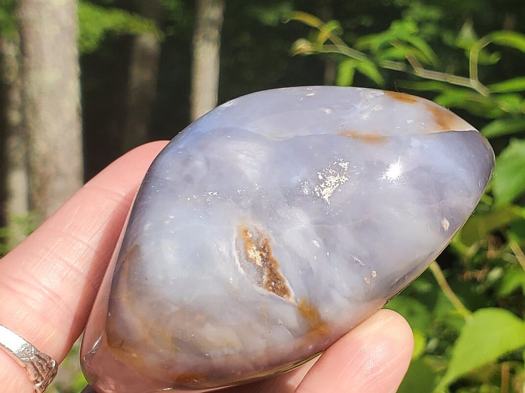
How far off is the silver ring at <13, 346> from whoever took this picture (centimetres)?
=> Depth: 15.4 centimetres.
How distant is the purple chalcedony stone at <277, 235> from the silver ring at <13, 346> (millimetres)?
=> Best guess: 55 millimetres.
